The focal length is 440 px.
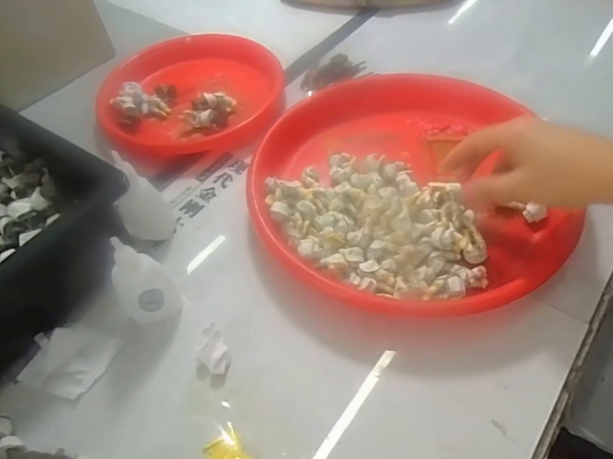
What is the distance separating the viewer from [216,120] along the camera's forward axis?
1.686 ft

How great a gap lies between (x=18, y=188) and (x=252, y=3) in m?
0.478

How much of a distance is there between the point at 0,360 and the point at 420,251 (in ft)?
1.166

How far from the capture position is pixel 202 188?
0.468 metres

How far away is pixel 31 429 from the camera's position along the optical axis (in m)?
0.317

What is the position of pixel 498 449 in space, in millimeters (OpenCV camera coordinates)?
(128, 147, 297)

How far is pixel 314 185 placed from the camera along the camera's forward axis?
431 millimetres

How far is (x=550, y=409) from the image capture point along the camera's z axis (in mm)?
309

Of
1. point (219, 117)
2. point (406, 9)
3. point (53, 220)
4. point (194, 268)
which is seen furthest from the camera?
point (406, 9)

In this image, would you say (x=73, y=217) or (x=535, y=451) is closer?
(x=535, y=451)

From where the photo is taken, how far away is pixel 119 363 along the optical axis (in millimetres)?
357

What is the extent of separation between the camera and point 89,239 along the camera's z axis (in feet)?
1.246

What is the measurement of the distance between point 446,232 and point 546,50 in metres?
0.356

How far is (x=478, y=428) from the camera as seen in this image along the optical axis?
0.305 meters

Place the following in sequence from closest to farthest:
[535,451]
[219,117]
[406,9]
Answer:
1. [535,451]
2. [219,117]
3. [406,9]

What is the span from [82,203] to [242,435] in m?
0.228

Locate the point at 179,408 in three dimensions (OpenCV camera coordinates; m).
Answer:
(-0.094, 0.133, 0.330)

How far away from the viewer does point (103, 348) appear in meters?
0.362

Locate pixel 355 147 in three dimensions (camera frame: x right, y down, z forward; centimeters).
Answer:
(5.3, -8.9, 48.5)

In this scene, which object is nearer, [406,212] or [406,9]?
[406,212]

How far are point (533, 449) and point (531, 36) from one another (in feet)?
1.672

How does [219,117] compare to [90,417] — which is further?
[219,117]

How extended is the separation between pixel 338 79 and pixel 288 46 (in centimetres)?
14.2
